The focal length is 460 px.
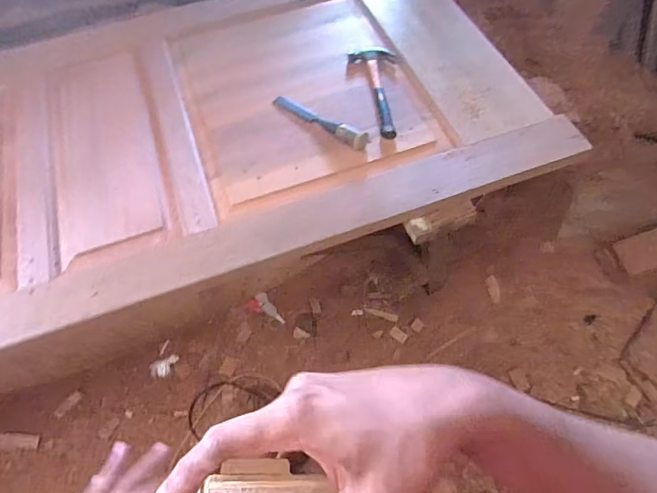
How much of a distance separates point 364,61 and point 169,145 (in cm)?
50.3

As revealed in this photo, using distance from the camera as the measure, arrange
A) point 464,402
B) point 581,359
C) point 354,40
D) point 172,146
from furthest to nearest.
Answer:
point 581,359, point 354,40, point 172,146, point 464,402

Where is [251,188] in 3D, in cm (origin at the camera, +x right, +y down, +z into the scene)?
(-15.6, -11.7, 93.0)

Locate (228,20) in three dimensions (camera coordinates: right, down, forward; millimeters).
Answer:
(-291, -660, 1340)

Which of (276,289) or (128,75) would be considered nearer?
(128,75)

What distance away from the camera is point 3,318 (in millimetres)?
819

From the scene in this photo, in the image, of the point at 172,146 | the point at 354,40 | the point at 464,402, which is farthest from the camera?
the point at 354,40

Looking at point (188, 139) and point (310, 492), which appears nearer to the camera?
point (310, 492)

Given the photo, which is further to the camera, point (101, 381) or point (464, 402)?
point (101, 381)

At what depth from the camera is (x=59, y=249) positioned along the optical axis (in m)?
0.89

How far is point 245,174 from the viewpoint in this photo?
0.96 m

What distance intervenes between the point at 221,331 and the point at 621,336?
1.39 meters

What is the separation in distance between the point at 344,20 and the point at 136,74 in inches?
22.19

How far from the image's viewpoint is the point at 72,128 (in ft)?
3.53

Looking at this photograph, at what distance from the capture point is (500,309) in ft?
5.42

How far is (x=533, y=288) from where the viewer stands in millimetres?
1647

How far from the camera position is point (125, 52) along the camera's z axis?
4.177 ft

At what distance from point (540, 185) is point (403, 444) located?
1.67 meters

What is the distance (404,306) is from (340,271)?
26.2 cm

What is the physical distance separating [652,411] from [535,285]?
0.52 m

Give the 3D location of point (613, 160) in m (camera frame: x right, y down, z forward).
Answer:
(1.006, -0.302, 1.620)

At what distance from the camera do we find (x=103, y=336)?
159.1cm

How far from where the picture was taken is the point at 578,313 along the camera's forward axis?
162.2 cm
